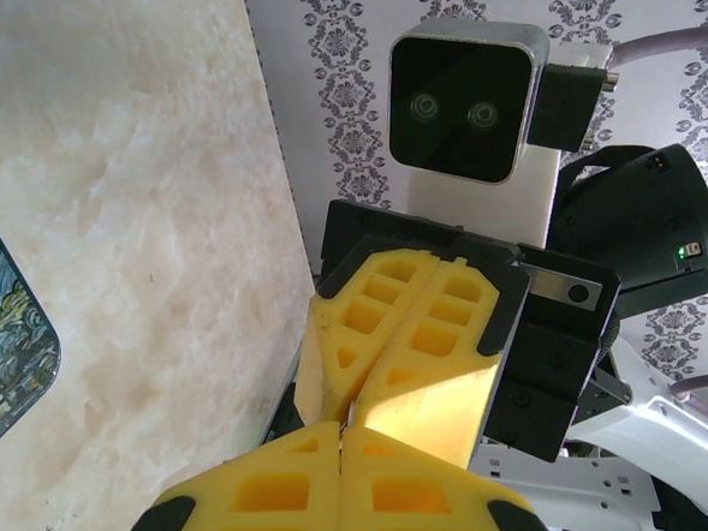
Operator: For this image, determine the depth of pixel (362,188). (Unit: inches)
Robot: 25.2 inches
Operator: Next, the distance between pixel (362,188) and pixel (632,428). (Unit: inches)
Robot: 17.2 inches
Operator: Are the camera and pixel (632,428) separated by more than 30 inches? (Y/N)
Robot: N
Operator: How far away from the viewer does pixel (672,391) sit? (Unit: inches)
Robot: 11.8 inches
